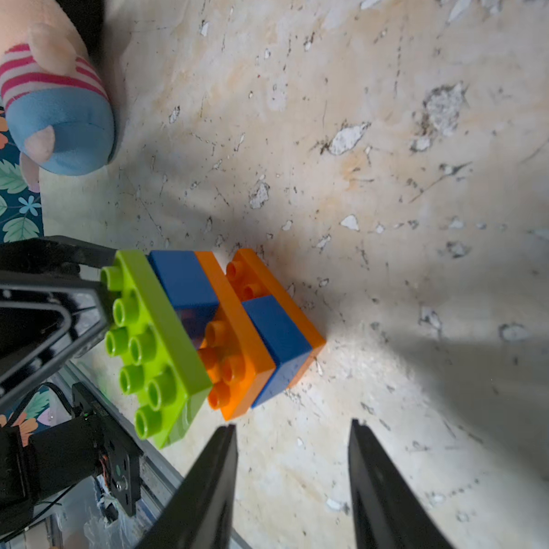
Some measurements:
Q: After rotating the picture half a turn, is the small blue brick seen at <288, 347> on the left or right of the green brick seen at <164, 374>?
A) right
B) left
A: B
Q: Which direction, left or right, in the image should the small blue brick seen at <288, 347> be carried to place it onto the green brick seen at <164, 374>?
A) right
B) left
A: B
